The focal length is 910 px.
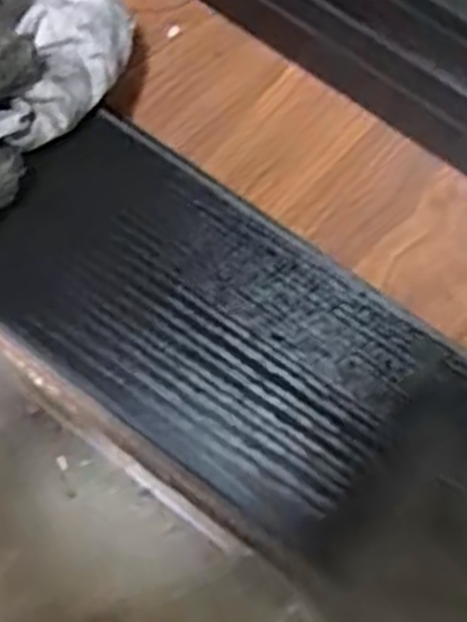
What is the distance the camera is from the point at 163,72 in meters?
0.43

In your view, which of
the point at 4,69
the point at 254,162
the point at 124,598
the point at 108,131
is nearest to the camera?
the point at 4,69

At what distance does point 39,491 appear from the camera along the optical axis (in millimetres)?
1215

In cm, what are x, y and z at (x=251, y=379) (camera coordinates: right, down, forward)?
(0.7, 2.6, 35.1)

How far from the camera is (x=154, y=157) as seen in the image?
1.224 feet

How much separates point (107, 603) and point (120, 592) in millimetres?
21

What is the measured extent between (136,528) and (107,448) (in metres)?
0.11

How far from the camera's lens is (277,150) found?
422 millimetres

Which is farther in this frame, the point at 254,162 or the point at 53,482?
the point at 53,482

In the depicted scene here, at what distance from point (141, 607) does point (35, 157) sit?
90.9 cm

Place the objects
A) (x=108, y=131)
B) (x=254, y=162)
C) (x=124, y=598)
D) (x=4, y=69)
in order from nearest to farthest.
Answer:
(x=4, y=69)
(x=108, y=131)
(x=254, y=162)
(x=124, y=598)

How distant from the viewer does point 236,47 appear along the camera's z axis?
0.44 meters

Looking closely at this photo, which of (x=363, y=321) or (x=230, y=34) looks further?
(x=230, y=34)

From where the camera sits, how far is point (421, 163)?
42.1 cm

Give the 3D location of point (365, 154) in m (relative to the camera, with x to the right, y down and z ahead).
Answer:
(0.062, -0.074, 0.420)

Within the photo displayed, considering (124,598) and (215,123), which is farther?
(124,598)

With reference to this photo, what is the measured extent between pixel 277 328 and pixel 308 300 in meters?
0.02

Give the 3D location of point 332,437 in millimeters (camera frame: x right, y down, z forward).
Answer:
(38, 48, 347)

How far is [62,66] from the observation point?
371mm

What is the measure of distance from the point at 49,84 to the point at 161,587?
92.0 cm

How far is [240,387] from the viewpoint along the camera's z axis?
0.35 m

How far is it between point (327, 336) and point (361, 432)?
0.128 feet

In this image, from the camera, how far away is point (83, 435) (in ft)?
3.98
